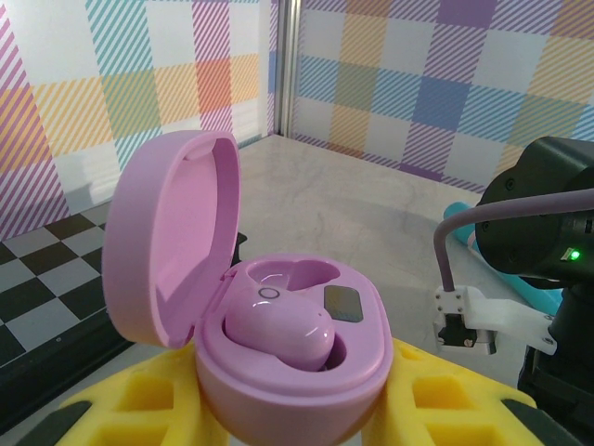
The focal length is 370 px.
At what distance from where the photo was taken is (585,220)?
0.159m

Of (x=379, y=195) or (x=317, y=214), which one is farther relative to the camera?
(x=379, y=195)

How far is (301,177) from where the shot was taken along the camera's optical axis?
0.648m

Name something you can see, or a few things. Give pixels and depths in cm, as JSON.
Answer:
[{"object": "open pink charging case", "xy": [297, 372], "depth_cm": 5.8}]

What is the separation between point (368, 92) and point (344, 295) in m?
0.740

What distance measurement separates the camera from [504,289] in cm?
42.6

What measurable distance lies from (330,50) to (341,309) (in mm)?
781

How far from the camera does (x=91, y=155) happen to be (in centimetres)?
50.6

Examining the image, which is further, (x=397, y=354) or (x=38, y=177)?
(x=38, y=177)

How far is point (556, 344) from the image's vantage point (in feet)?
0.740

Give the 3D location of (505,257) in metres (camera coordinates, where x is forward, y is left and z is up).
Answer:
(0.188, -0.111, -0.018)

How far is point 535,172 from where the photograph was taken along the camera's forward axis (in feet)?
0.579

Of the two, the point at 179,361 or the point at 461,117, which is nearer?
the point at 179,361

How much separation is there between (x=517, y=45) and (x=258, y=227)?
0.515 meters

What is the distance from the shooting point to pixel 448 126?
0.696m

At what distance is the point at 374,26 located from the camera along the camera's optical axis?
0.693 meters

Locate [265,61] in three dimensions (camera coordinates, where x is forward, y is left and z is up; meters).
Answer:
(0.771, 0.055, 0.344)

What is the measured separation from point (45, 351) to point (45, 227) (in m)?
0.181
